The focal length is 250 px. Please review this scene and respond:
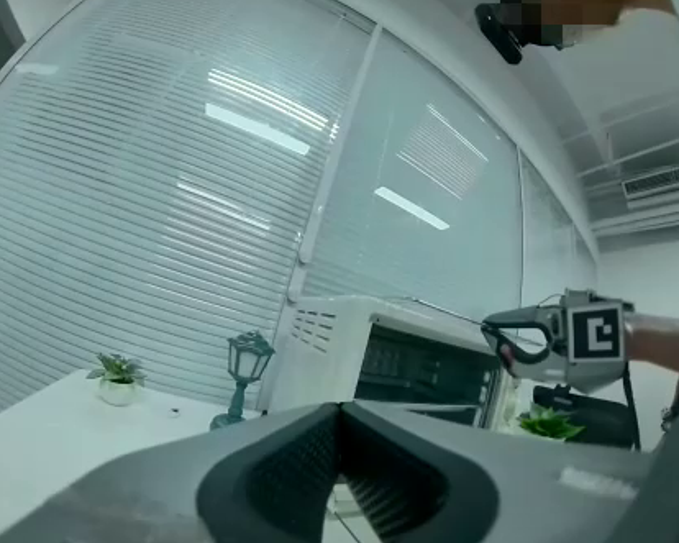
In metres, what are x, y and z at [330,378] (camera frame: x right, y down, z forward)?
(-0.010, 0.121, 0.267)

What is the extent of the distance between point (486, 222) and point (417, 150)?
0.428m

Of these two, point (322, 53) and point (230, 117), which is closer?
point (230, 117)

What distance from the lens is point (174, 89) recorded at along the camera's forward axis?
486 millimetres

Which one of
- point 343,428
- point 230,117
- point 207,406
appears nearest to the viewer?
point 343,428

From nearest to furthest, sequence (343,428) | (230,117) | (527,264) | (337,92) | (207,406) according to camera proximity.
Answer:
(343,428) < (207,406) < (230,117) < (337,92) < (527,264)

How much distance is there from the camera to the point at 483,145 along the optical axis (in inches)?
41.23

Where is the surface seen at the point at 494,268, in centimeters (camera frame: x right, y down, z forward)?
(64.7, -1.5, 94.6)

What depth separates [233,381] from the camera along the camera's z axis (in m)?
0.489

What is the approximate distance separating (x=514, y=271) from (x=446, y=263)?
48.6 cm

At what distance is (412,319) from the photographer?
0.301 metres

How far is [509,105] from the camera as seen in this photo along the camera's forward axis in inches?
51.59

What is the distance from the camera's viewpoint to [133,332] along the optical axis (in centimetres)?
41.4

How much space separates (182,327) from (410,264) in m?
0.630

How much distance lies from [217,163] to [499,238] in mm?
1106

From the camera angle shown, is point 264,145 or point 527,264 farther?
point 527,264

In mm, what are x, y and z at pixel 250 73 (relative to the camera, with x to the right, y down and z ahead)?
(-254, -582, 581)

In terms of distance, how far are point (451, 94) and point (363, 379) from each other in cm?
130.3

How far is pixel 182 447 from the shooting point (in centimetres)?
5.8

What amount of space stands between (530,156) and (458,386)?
1.656 meters

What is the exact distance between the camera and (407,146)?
2.627ft

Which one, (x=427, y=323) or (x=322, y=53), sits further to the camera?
(x=322, y=53)

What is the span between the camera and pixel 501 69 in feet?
4.556
